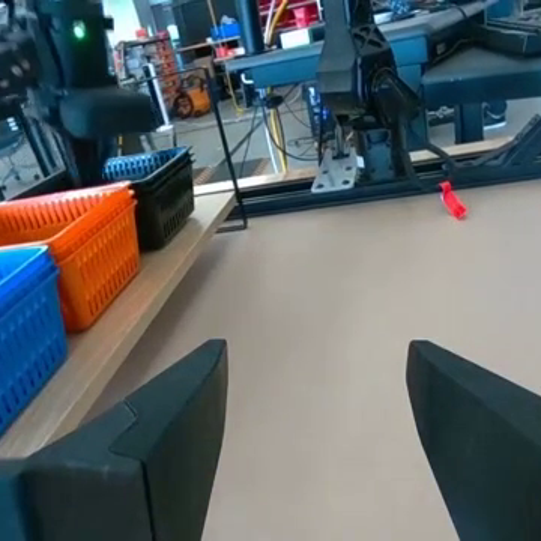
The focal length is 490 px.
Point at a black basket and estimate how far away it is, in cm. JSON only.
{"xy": [158, 172], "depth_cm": 44.6}
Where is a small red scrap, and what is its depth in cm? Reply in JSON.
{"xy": [456, 208], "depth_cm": 52.8}
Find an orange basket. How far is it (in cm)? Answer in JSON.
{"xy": [78, 223], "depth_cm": 33.6}
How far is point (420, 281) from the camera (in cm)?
43.4
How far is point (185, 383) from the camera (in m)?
0.081
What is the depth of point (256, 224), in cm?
63.7
